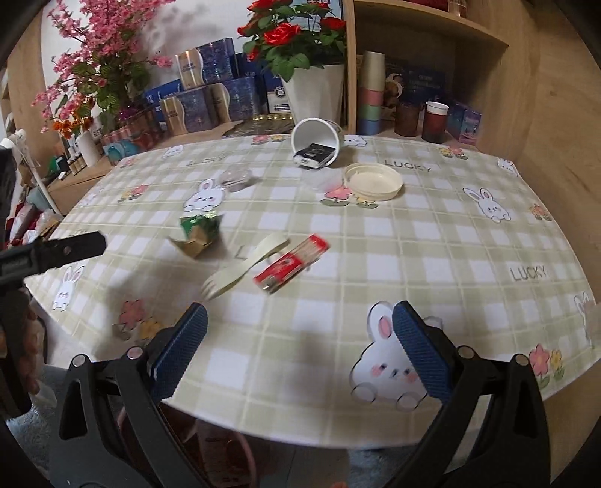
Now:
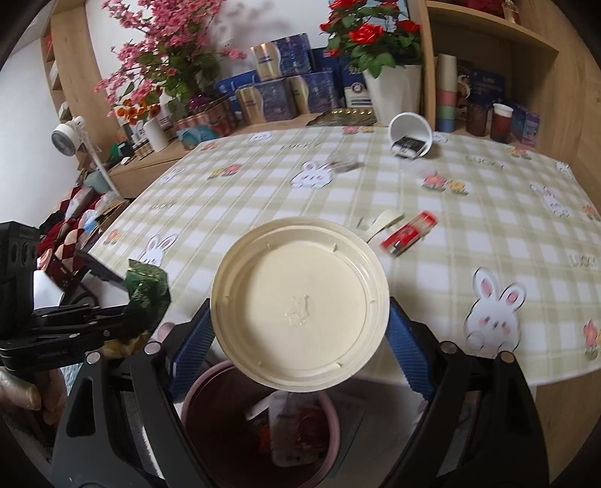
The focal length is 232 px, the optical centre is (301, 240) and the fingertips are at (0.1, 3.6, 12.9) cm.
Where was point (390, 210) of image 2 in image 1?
[275, 234]
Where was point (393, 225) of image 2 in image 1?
[275, 254]
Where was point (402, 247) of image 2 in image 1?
[278, 282]
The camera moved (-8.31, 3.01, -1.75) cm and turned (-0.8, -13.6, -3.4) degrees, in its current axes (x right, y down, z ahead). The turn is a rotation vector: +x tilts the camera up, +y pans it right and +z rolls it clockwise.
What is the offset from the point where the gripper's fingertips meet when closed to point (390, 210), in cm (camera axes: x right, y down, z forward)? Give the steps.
In image 1: (275, 234)
Lens distortion: too large to triangulate
Depth by eye ≈ 28.4 cm
Right of the camera ≈ 11.6 cm
Down from the camera ≈ -4.0 cm
From the fingertips = (right, down, depth) - fingertips = (11.6, -4.0, 28.4) - (0.1, 3.6, 12.9) = (11.5, -7.6, 15.5) cm
Is that point where the fingertips would close? no
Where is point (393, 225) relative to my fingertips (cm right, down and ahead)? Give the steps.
In image 1: (275, 254)
Lens distortion: too large to triangulate
Depth by eye ≈ 27.4 cm
Right of the camera ≈ 11.6 cm
Down from the camera ≈ -1.9 cm
From the fingertips = (right, down, depth) - fingertips = (11.6, -1.9, 27.4) - (0.1, 3.6, 12.9) = (11.5, -5.5, 14.5) cm
Is that point where the fingertips would close? no
